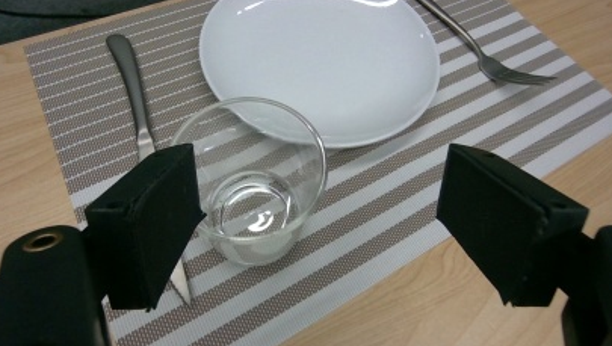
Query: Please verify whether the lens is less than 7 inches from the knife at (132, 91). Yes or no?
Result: no
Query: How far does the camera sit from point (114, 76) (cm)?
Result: Somewhere near 26.6 centimetres.
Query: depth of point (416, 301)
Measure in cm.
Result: 21.1 centimetres or so.
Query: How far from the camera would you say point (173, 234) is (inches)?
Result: It's 3.4 inches away.
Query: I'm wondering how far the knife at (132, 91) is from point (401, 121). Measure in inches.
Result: Straight line: 8.2 inches.
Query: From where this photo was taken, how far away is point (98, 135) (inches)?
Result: Its depth is about 9.5 inches.
